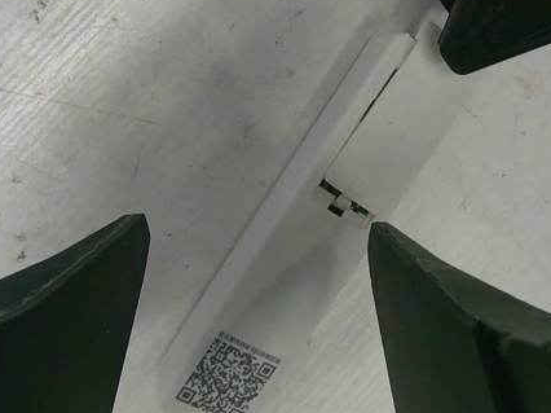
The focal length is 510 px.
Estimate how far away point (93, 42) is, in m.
0.153
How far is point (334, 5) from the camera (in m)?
0.169
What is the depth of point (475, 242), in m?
0.204
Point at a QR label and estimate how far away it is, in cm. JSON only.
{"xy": [233, 370], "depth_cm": 16.5}
